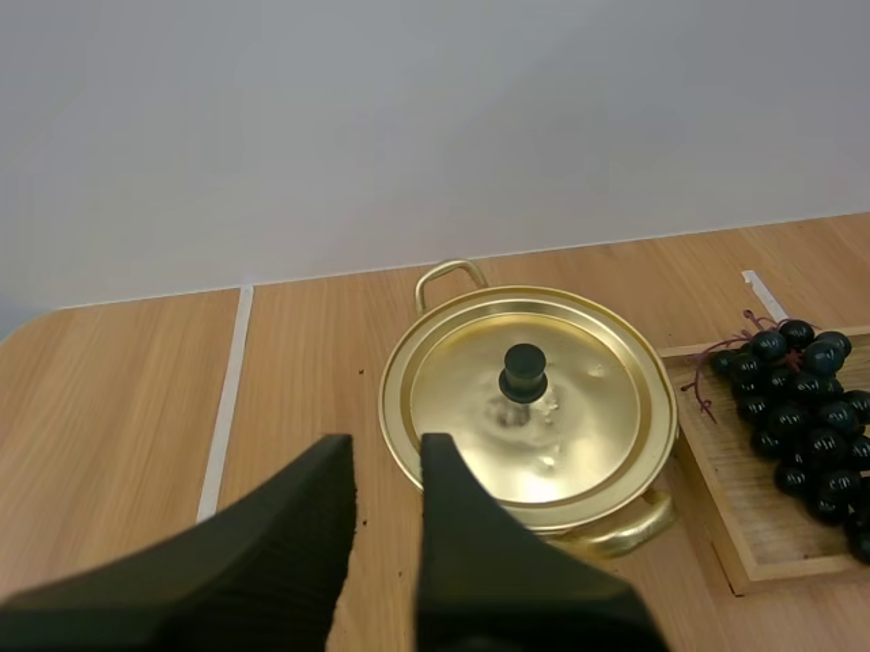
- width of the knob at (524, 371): 1.0 inches
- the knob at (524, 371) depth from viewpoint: 11.4 inches
